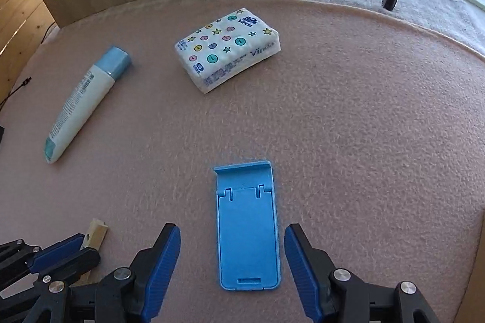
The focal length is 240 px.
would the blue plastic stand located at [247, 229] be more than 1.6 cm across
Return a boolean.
true
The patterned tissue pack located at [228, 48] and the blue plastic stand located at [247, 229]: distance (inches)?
5 in
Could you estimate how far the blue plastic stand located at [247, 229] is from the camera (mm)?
136 mm
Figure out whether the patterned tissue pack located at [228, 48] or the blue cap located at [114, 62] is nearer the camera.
the patterned tissue pack
